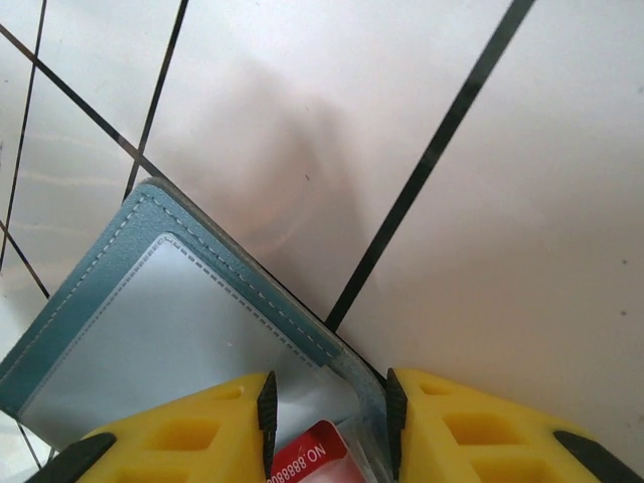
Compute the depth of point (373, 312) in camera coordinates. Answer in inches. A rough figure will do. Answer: I'd estimate 4 in.
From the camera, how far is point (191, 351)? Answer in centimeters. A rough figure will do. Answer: Looks like 10 cm.
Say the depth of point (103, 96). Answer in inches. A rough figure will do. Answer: The camera is 6 in from point (103, 96).
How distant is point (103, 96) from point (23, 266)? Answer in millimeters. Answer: Somewhere around 120 mm.
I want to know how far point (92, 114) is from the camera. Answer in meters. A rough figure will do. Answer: Somewhere near 0.17 m.
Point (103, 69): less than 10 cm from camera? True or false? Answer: false
